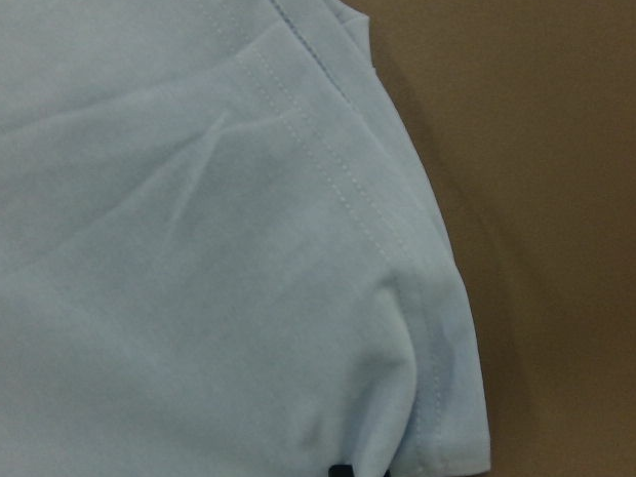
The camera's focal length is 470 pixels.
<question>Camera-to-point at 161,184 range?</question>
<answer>165 millimetres.</answer>
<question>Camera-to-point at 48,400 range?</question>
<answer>164 millimetres.</answer>
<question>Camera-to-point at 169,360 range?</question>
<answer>163 millimetres.</answer>
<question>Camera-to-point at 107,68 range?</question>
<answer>165 millimetres.</answer>
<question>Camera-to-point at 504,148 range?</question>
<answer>160 millimetres.</answer>
